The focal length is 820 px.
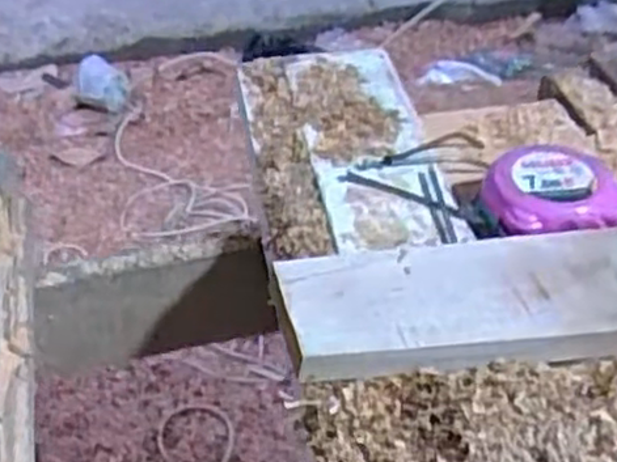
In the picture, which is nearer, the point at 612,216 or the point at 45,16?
the point at 612,216

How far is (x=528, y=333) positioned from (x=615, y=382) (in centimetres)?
5.3

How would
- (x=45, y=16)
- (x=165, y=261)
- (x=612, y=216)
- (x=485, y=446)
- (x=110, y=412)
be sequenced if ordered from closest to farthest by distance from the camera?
(x=485, y=446)
(x=612, y=216)
(x=165, y=261)
(x=110, y=412)
(x=45, y=16)

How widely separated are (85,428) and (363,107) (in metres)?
0.663

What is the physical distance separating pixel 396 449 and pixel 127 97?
4.931ft

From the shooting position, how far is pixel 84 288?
2.028 feet

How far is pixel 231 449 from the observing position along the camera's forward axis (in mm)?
1090

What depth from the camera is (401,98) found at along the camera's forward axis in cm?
70.1

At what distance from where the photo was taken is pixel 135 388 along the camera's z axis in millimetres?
1165

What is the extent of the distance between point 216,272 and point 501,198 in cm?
20.8

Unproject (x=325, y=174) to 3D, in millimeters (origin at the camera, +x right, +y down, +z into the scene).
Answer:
(9, -42, 630)

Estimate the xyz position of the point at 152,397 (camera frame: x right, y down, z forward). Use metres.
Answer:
(-0.222, 0.236, 1.154)

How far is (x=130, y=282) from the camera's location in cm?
62.7

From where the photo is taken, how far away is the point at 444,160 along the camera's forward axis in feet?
2.126

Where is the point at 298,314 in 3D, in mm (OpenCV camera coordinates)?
(-9, 47, 479)

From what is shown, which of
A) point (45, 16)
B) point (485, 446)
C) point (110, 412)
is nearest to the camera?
point (485, 446)

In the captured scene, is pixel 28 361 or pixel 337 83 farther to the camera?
pixel 337 83

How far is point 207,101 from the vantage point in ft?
5.983

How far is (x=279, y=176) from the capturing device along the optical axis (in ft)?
2.076

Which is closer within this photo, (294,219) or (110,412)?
(294,219)

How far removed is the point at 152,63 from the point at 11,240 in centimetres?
150.9

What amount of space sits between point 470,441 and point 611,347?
11.5 centimetres

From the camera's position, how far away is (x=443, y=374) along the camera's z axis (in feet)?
1.599
